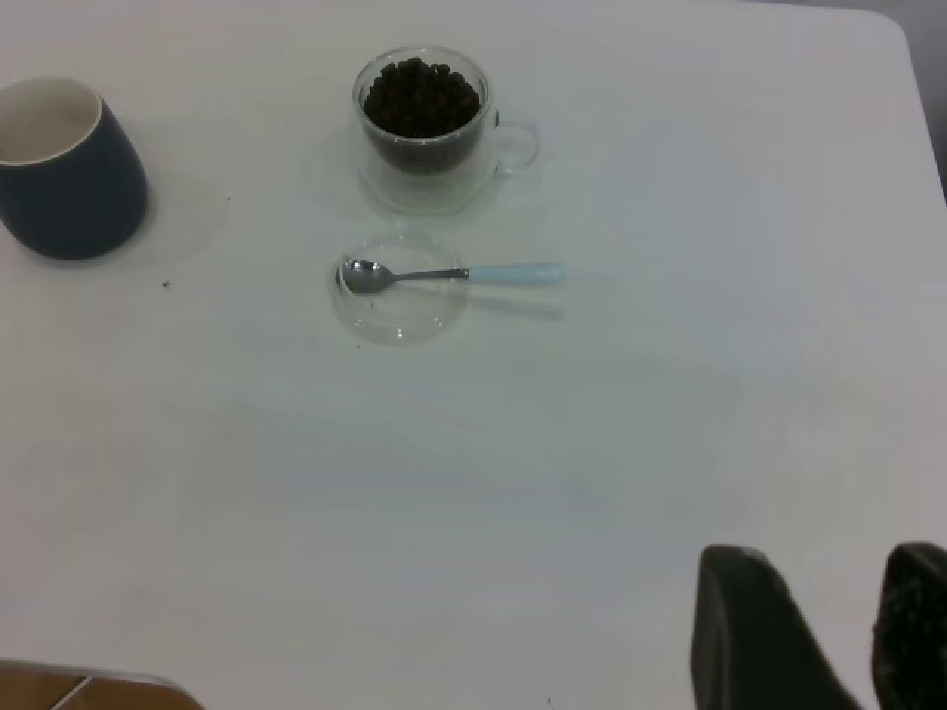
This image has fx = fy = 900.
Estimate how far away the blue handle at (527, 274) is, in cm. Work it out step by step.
True span ≈ 6.1 cm
Opposite edges: (469, 274), (564, 274)
Span in the image = 564 − 469 = 95 px
Distance = focal length × true span ÷ span in the image = 900 × 6.1 ÷ 95 = 57.8 cm
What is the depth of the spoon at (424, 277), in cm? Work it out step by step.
True span ≈ 14.6 cm
Opposite edges: (336, 277), (564, 277)
Span in the image = 564 − 336 = 228 px
Distance = focal length × true span ÷ span in the image = 900 × 14.6 ÷ 228 = 57.6 cm
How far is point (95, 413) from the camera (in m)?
0.525
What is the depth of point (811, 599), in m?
0.472
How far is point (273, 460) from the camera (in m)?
0.511
